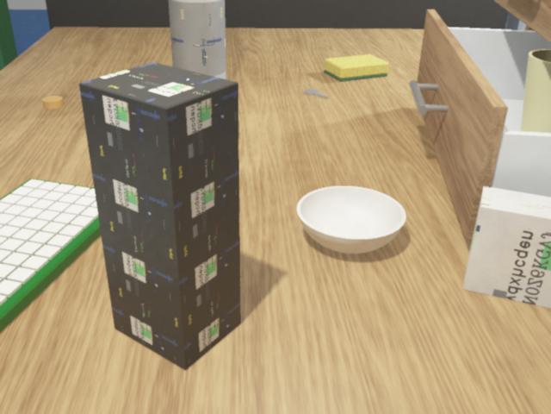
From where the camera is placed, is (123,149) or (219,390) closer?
(123,149)

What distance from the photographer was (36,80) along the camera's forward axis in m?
1.039

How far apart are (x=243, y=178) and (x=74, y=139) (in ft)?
0.870

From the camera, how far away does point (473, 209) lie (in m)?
0.542

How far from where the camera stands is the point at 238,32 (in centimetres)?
141.5

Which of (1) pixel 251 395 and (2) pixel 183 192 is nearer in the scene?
(2) pixel 183 192

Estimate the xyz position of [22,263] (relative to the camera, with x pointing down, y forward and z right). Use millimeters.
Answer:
(50, 516, -224)

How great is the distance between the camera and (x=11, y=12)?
15.767 feet

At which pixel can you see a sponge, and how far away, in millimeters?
(355, 67), 1067 millimeters

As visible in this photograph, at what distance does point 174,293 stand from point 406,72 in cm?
87.1

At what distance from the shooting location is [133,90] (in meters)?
0.355

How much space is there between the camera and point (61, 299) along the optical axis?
1.626 feet

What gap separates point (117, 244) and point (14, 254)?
167 millimetres

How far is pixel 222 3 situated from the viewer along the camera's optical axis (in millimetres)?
913

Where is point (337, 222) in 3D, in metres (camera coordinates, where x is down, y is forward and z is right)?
(0.017, 0.610, 0.064)

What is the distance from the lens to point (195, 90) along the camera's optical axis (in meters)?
0.359

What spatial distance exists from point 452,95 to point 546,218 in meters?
0.242

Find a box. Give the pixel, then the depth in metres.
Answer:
(168, 204), 0.362 metres

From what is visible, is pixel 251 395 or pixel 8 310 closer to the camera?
pixel 251 395
